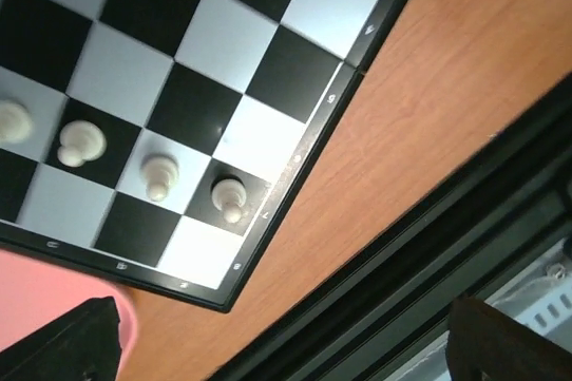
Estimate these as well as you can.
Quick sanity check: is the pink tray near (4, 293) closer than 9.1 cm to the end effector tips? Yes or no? no
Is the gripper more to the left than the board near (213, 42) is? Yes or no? no
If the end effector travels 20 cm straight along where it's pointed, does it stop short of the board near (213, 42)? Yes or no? no
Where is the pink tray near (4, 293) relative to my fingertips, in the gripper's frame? left: 13.9 cm, down: 6.8 cm, forward: 8.6 cm
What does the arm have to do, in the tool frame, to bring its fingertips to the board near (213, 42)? left: 2.8 cm, up: 5.0 cm, forward: 10.1 cm
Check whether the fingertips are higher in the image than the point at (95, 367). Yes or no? yes
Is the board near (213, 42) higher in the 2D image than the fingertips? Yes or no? yes
